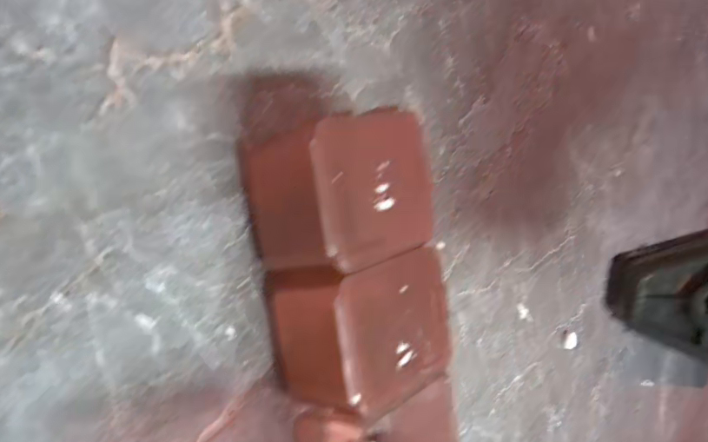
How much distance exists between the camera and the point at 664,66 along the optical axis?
0.42 m

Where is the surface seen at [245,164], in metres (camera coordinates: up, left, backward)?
(0.011, 0.024, -0.130)

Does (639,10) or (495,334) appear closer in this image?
(495,334)

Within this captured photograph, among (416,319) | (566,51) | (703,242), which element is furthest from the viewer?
(566,51)

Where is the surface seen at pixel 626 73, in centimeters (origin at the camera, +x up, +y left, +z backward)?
(6.6, -13.2, -36.0)

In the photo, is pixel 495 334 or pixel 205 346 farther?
pixel 495 334

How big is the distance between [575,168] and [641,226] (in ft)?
0.31

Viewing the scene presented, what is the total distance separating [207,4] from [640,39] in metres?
0.31

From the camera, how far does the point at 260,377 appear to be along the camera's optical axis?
0.13m

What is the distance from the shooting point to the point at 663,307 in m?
0.16

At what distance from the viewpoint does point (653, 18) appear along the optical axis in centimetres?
40.2

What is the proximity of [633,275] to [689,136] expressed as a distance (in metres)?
0.33

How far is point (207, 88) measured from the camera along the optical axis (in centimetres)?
12.6

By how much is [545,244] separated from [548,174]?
2.7cm

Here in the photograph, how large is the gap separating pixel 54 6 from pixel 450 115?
13.5 cm

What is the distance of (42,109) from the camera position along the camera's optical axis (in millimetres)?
95

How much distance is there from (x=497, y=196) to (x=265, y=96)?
0.378 ft

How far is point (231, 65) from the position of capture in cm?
13.2

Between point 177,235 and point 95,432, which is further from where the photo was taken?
point 177,235

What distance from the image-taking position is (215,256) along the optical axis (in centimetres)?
12.2

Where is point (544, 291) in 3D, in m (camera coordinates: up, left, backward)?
(-0.028, -0.072, -0.258)

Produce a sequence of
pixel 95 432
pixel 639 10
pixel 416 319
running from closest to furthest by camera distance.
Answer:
pixel 95 432 → pixel 416 319 → pixel 639 10

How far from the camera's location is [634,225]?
35.8 centimetres
